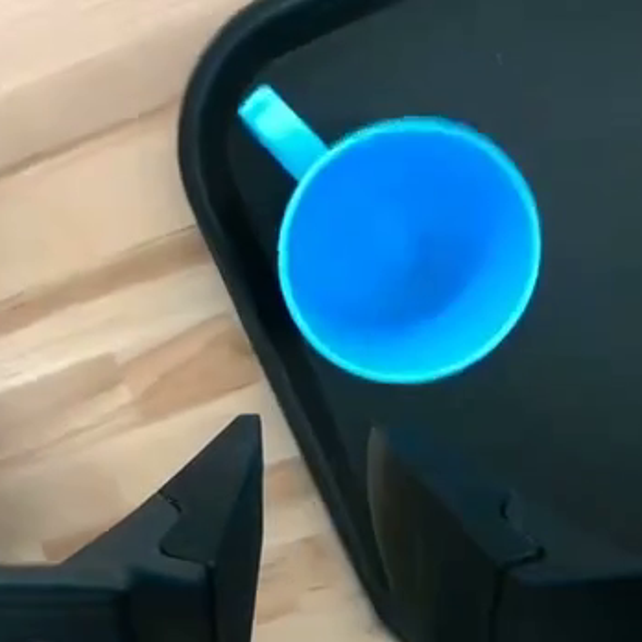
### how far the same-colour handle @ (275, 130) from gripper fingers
The same-colour handle @ (275, 130) is 12.6 cm away.

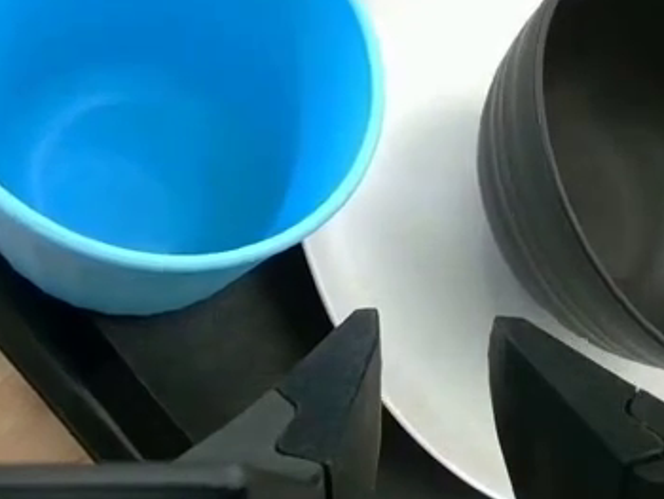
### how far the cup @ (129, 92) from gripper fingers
The cup @ (129, 92) is 12.8 cm away.

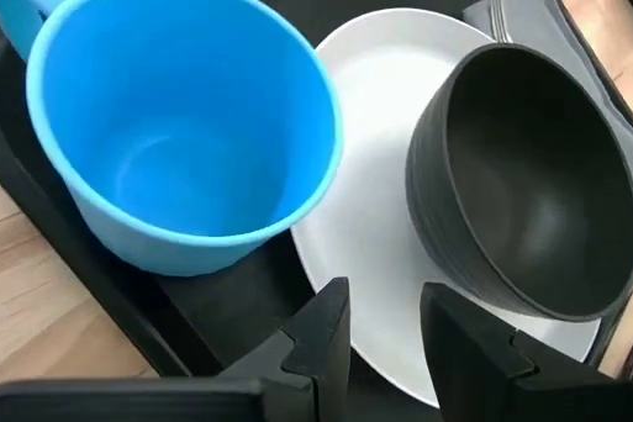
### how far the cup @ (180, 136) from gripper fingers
The cup @ (180, 136) is 13.1 cm away.

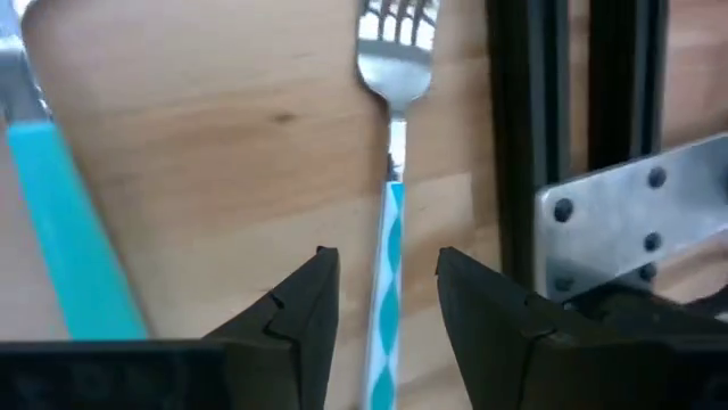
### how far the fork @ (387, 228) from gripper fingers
The fork @ (387, 228) is 3.5 cm away.

